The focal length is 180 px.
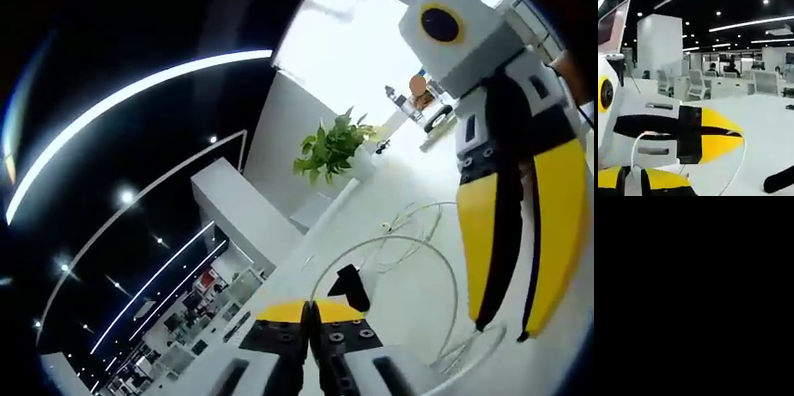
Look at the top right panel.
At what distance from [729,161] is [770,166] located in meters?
0.07

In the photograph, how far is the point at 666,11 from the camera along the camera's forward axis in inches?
188.95

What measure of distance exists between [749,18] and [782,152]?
5.46 meters

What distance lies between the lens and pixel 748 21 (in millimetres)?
4971

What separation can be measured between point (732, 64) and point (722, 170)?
16.998ft

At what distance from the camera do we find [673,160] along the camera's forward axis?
15.4 centimetres

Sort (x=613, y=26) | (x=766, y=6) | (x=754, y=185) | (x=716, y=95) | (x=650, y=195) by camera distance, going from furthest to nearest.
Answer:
1. (x=766, y=6)
2. (x=716, y=95)
3. (x=613, y=26)
4. (x=754, y=185)
5. (x=650, y=195)

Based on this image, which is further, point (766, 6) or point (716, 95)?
point (766, 6)

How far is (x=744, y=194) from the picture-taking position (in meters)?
0.18

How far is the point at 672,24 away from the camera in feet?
16.39

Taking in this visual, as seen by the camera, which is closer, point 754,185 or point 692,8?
point 754,185

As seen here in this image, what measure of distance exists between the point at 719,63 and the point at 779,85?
3.19 metres

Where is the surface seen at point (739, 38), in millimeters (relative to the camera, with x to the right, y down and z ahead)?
(1506, -1852, 5597)

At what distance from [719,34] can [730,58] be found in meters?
0.85

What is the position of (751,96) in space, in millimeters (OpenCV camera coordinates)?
(333, -5, 1044)

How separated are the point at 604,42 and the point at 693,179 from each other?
74.0 centimetres

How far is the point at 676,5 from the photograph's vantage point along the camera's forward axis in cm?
444.7

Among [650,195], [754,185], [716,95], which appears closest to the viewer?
[650,195]

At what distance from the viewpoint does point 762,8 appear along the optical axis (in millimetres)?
4339

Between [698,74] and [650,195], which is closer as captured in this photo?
[650,195]

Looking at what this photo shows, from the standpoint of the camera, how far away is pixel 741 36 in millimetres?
5576

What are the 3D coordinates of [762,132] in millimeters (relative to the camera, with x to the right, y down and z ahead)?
(158, 78, 396)

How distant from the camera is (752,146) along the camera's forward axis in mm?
320
